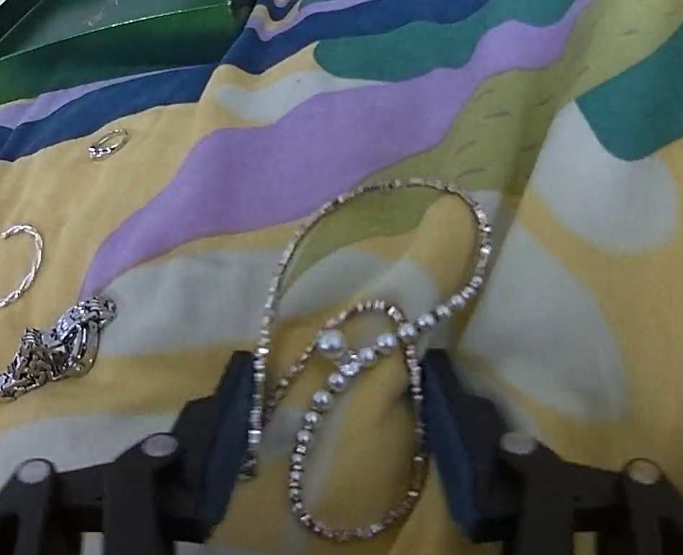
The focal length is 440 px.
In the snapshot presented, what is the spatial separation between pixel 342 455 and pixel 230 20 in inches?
7.63

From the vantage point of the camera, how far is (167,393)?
0.111m

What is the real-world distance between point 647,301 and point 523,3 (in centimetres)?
14.1

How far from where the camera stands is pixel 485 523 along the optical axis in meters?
0.064

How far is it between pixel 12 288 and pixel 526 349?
0.183 metres

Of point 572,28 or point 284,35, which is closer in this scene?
point 572,28

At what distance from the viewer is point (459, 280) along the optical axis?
11.3cm

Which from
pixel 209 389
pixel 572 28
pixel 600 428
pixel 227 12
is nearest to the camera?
pixel 600 428

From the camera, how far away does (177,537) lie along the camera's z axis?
65mm

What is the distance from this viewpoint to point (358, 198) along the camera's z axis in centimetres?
13.6

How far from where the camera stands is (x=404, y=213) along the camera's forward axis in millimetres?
128

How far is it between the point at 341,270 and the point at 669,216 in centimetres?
9.0

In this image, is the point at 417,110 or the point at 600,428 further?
the point at 417,110

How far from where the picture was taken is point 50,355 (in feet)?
0.402

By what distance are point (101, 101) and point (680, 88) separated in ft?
0.842

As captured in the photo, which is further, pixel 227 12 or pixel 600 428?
pixel 227 12

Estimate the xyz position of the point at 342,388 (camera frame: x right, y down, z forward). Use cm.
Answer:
(0.0, 2.7, 10.6)

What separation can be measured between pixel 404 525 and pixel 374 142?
0.118 metres

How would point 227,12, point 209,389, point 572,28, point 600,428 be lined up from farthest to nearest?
point 227,12, point 572,28, point 209,389, point 600,428

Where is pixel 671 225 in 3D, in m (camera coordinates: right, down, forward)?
(0.081, -0.011, 0.086)

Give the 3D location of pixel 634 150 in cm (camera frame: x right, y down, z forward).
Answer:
(7.9, -3.3, 9.6)

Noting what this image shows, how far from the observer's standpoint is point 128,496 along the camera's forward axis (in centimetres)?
6.1

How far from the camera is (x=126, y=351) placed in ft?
0.391
